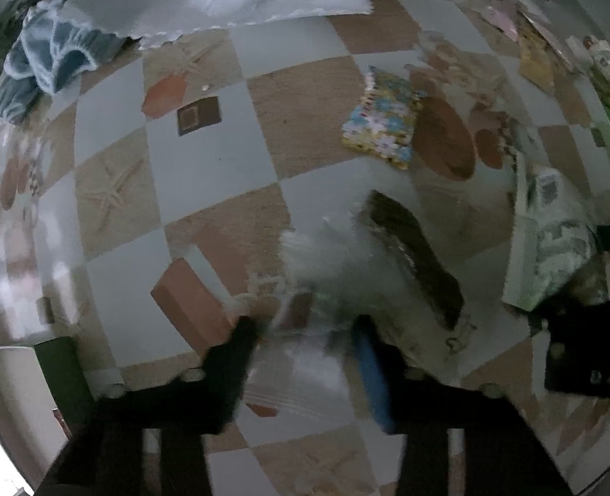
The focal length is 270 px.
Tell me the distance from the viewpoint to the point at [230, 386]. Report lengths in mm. Approximately 77 millimeters.
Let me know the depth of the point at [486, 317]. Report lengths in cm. Somewhere near 12.6 centimeters.
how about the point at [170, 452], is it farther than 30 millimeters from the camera yes
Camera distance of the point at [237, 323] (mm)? It's about 115 millimeters away.
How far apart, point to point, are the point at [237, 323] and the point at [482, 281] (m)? Around 0.130 meters, point to point.
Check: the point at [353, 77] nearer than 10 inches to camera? yes
